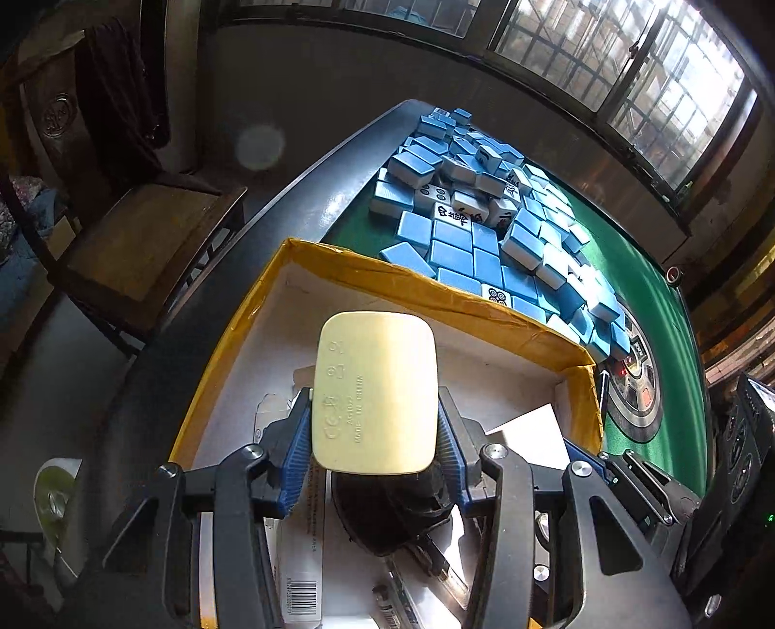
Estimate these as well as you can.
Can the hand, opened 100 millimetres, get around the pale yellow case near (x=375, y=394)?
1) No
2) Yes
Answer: 2
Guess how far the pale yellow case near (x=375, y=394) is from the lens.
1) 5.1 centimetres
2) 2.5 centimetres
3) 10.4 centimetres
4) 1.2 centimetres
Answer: 3
